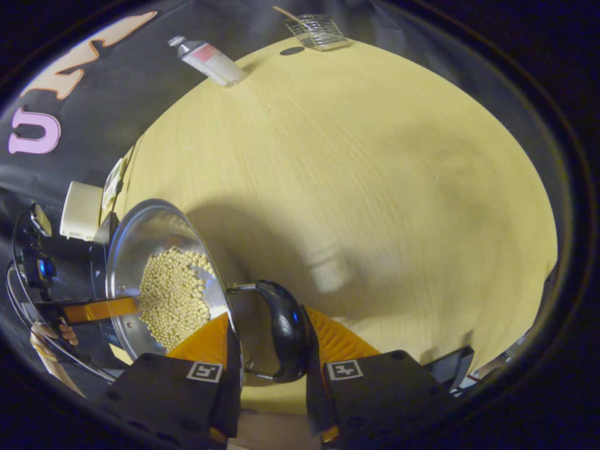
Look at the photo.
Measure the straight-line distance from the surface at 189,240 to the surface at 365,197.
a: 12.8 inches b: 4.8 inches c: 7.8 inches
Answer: c
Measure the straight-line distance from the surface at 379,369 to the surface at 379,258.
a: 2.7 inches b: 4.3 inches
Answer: b
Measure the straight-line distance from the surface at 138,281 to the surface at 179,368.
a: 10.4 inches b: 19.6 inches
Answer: a
